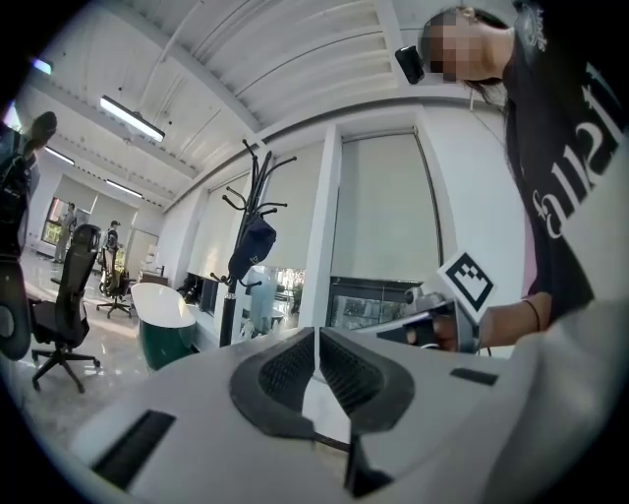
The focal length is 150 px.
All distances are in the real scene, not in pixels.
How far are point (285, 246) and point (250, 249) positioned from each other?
70.5 cm

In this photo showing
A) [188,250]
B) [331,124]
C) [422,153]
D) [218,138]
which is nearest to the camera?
[422,153]

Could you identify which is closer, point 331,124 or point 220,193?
point 331,124

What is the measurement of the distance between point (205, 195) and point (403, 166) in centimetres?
329.3

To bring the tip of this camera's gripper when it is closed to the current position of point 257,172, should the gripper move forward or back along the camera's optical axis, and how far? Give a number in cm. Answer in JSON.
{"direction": "forward", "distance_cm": 57.1}

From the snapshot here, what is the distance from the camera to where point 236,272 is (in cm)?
54.8

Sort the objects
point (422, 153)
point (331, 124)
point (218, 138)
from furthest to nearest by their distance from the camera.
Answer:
point (218, 138), point (331, 124), point (422, 153)

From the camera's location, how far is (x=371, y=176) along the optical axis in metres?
1.141

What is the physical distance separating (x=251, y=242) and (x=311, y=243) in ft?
1.575

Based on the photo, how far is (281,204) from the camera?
2.644 ft

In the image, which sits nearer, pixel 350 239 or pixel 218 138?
pixel 350 239

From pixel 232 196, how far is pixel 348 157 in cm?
173.2

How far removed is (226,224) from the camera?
1844 mm

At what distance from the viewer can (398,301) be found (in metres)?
0.911

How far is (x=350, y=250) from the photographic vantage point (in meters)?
1.073

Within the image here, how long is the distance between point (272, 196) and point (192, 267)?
6.372 feet

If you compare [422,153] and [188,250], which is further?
[188,250]

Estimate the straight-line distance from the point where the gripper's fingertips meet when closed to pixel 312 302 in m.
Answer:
0.795

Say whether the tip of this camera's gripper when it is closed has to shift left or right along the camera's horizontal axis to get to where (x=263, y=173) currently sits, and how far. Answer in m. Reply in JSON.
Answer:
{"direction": "left", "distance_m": 0.283}

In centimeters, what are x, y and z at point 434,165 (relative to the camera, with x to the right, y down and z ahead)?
(85.0, -62.4, 81.1)

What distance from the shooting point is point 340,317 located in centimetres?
109.5

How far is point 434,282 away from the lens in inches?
5.40

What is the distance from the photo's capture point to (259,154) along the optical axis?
5.453ft

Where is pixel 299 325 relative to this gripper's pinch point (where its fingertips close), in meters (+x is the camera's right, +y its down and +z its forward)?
(-0.116, 0.397, 0.748)

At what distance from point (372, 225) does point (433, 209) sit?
1.536ft

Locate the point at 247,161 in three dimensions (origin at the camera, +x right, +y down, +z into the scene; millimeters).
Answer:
(-1030, -1341, 1882)

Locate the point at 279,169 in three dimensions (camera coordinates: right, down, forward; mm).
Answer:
(-439, -978, 1596)
